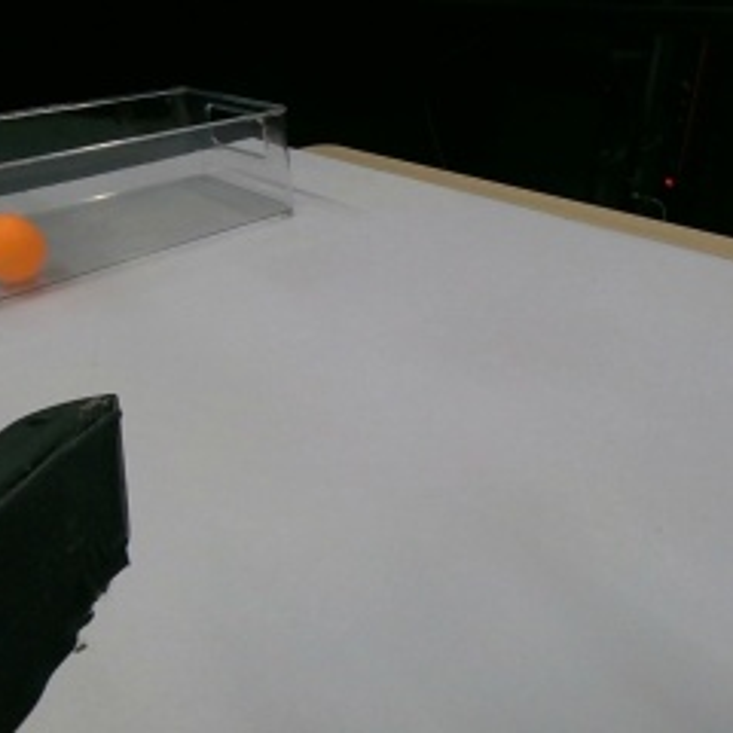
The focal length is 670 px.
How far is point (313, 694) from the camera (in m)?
0.18
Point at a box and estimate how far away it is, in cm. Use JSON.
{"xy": [114, 145], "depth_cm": 38.3}
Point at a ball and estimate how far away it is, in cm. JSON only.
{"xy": [13, 248], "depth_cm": 37.6}
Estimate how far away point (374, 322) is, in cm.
35.5
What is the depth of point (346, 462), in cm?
25.8
